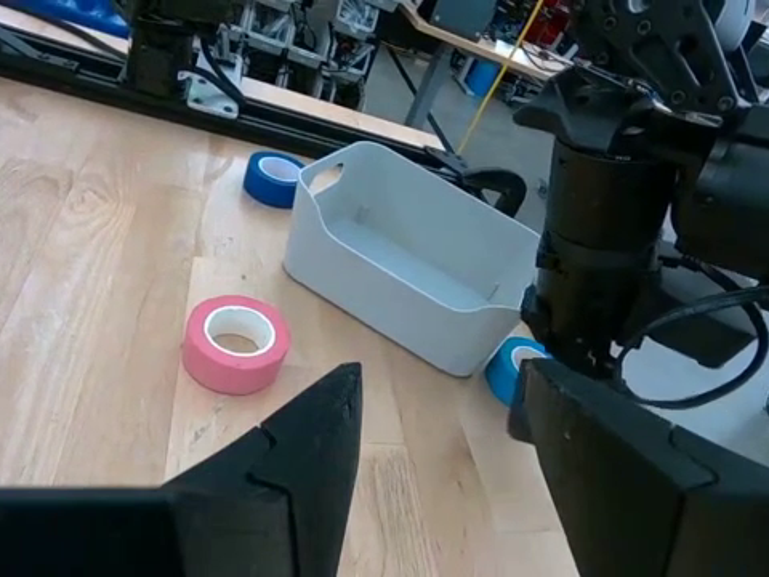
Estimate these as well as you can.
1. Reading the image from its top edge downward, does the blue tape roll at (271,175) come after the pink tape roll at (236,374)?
No.
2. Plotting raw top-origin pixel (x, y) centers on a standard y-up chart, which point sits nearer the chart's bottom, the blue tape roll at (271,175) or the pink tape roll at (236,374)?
The blue tape roll.
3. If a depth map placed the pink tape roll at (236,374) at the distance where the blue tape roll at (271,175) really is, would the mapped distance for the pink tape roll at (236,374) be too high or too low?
Too high.
